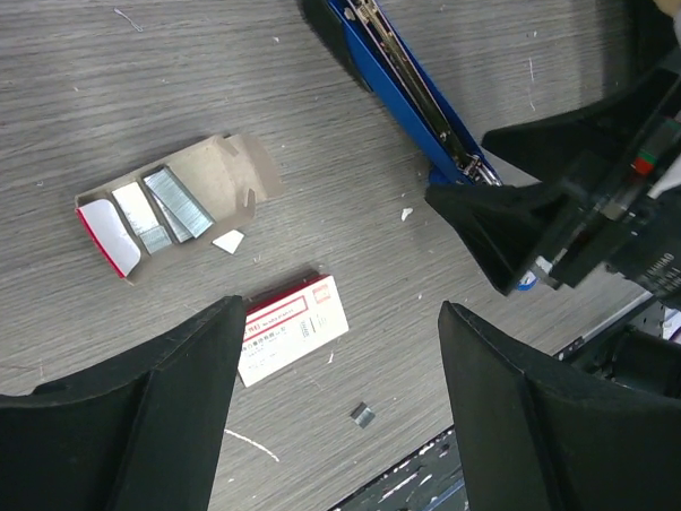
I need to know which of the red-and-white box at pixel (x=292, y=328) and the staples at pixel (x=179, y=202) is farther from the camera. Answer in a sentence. Checking the red-and-white box at pixel (x=292, y=328) against the staples at pixel (x=179, y=202), the farther from the camera turns out to be the red-and-white box.
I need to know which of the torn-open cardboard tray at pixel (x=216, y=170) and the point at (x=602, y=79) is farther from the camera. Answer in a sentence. Checking the torn-open cardboard tray at pixel (x=216, y=170) against the point at (x=602, y=79), the farther from the camera turns out to be the point at (x=602, y=79).
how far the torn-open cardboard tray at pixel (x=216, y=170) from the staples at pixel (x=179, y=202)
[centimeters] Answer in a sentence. A string stretched from the torn-open cardboard tray at pixel (x=216, y=170) to the staples at pixel (x=179, y=202) would measure 2 cm.
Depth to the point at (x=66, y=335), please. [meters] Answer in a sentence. From the viewpoint of this photo, the point at (x=66, y=335) is 0.20 m away.
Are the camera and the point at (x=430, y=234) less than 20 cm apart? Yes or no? No
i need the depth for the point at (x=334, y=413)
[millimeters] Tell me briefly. The point at (x=334, y=413) sits 297 mm from the camera.
